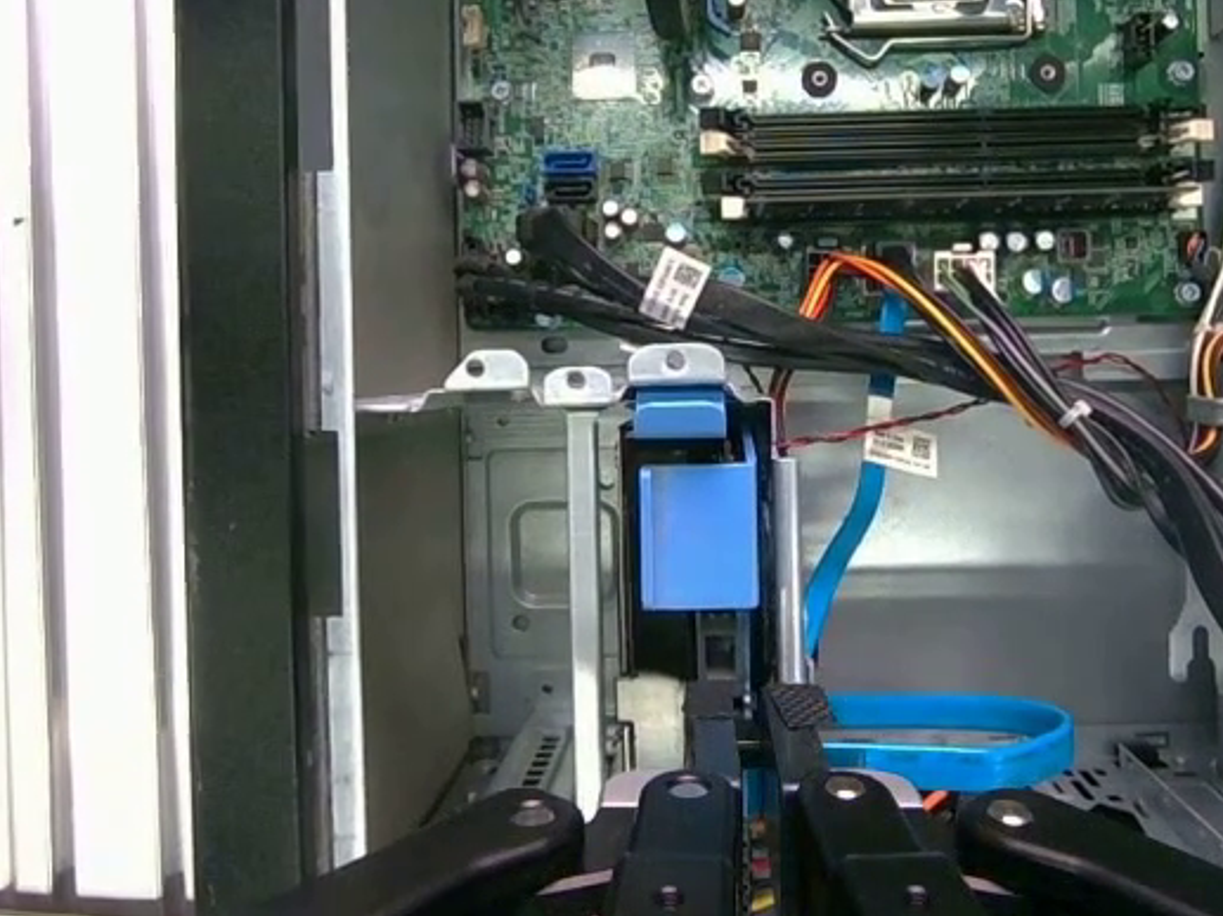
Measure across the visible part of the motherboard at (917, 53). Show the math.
Physical size ≈ 24.7 cm
Endpoints: (457, 53), (1200, 53)
Apparent size = 1200 - 457 = 743 px
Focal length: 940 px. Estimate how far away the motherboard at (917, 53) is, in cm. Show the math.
Depth = focal length * physical size / apparent size = 940 * 24.7 / 743 = 31.2 cm
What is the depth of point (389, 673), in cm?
23.2
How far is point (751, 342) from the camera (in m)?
0.25
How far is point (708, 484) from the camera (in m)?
0.17
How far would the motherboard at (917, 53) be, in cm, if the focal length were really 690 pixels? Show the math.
Depth = focal length * physical size / apparent size = 690 * 24.7 / 743 = 22.9 cm
